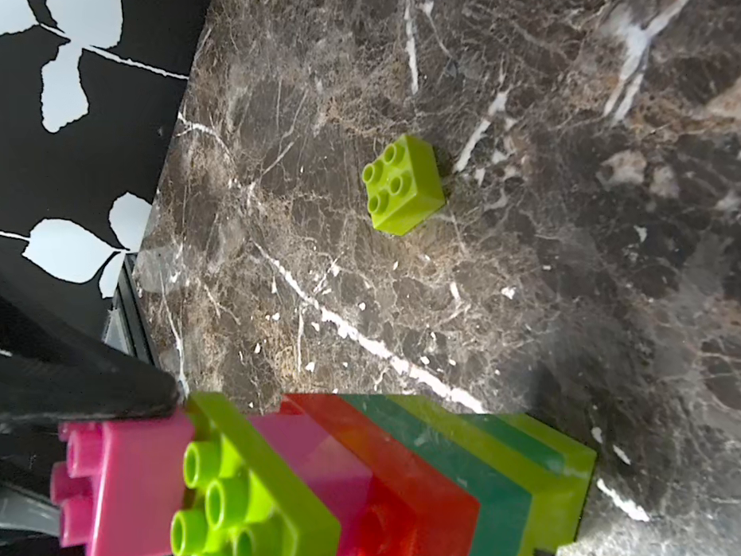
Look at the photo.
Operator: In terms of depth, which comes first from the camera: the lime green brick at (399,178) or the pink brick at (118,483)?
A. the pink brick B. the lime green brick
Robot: A
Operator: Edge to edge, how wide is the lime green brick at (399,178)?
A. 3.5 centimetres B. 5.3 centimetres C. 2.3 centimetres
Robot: A
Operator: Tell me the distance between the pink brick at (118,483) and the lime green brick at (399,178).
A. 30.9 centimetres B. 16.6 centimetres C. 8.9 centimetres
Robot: B
